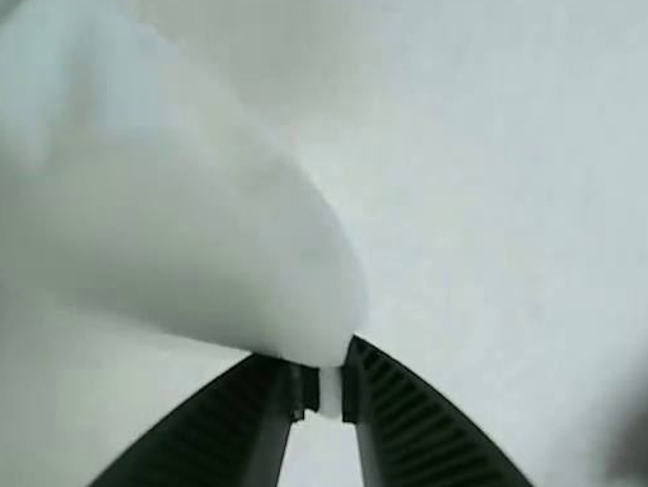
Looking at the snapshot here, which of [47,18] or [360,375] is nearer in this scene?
[360,375]

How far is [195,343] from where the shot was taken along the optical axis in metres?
0.194

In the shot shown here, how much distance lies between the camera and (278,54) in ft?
0.566

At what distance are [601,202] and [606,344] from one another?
0.051m

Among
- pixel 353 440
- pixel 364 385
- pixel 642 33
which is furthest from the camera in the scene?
pixel 353 440

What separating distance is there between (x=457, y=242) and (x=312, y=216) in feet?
0.159

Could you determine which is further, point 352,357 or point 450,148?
point 450,148

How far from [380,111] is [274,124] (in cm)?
3.2

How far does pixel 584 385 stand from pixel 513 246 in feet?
0.195

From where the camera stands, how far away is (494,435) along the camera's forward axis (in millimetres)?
205

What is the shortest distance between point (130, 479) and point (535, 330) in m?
0.148

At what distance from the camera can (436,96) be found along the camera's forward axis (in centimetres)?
17.4

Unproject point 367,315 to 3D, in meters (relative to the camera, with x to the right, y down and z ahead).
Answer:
(0.015, 0.024, 0.194)

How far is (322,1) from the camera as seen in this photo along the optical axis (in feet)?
0.552

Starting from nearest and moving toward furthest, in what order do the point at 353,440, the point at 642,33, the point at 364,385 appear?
the point at 364,385, the point at 642,33, the point at 353,440

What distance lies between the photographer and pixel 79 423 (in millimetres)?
209

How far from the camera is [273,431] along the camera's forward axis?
0.107 metres

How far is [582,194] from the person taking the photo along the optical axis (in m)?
0.181

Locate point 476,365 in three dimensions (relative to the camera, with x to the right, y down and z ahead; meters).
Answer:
(0.054, 0.043, 0.198)

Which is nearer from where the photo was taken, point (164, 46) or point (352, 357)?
point (352, 357)

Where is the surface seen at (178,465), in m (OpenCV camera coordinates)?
(-0.023, 0.035, 0.090)

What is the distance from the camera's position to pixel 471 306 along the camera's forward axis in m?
0.192
